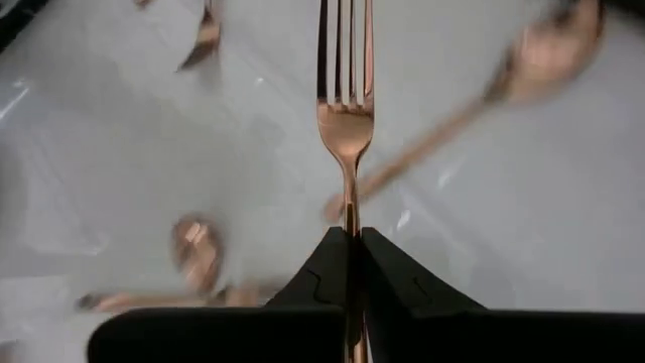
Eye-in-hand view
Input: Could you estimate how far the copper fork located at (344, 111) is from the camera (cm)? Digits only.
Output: 11.1
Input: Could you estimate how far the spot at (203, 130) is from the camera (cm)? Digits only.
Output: 26.8
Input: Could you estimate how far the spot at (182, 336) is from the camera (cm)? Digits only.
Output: 3.4
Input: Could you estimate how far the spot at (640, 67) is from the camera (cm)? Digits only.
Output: 19.0
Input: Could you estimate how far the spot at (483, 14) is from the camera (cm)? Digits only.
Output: 22.3
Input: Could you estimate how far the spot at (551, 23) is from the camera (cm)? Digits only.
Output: 19.9
